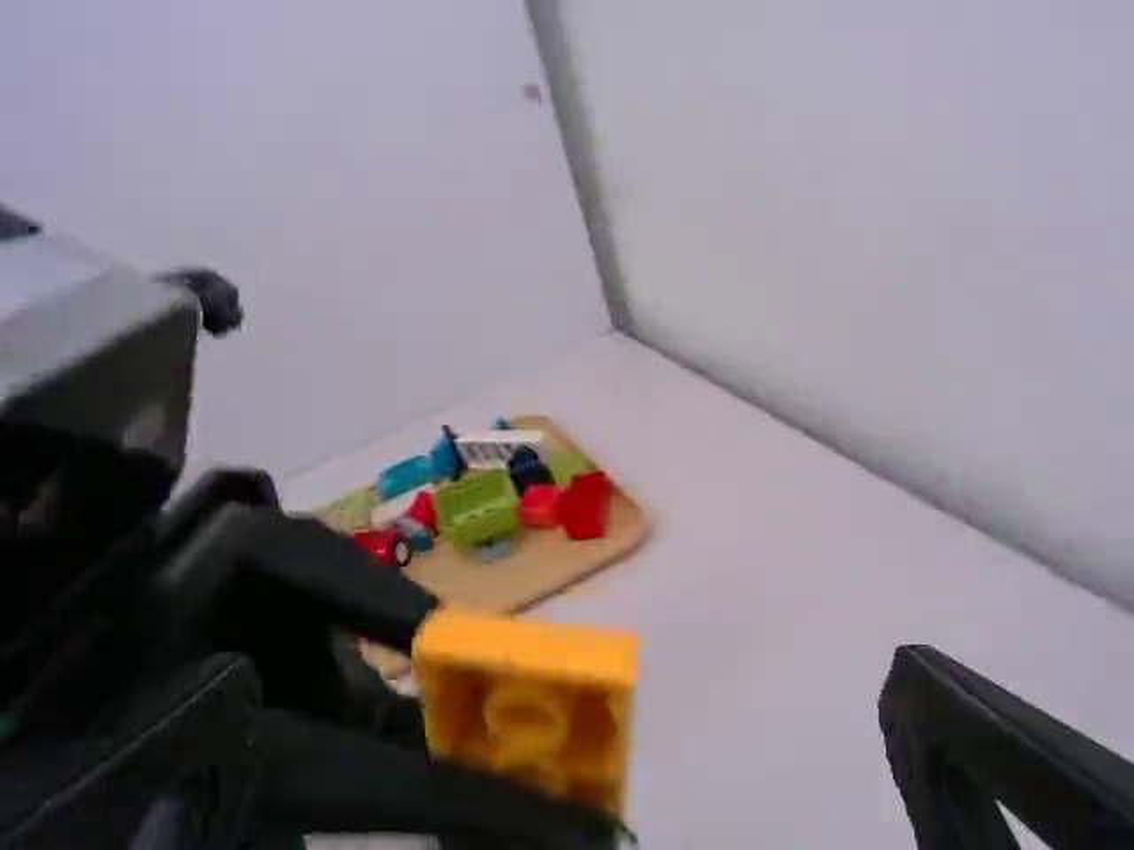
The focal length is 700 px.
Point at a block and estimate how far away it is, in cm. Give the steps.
Position in the image: (528, 710)
Opposite edges: (420, 692), (629, 726)
Size in the image = sqrt((629 - 420)**2 + (726 - 692)**2) = 212 px
Physical size ~ 3.3 cm
Distance = focal length * physical size / size in the image = 700 * 3.3 / 212 = 10.9 cm
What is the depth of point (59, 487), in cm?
9.6
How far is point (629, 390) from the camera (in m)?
0.779
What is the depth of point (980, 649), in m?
0.399
